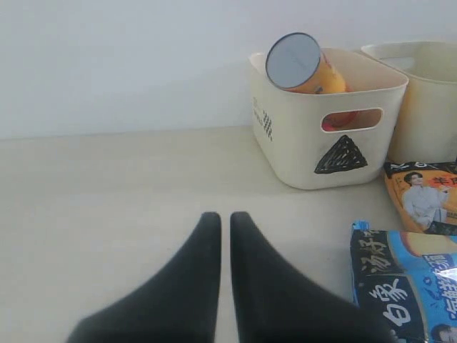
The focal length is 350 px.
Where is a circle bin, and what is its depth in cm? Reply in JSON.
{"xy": [310, 157], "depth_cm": 44.7}
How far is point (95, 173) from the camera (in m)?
0.541
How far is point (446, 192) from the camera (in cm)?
40.0
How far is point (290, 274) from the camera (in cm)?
7.7
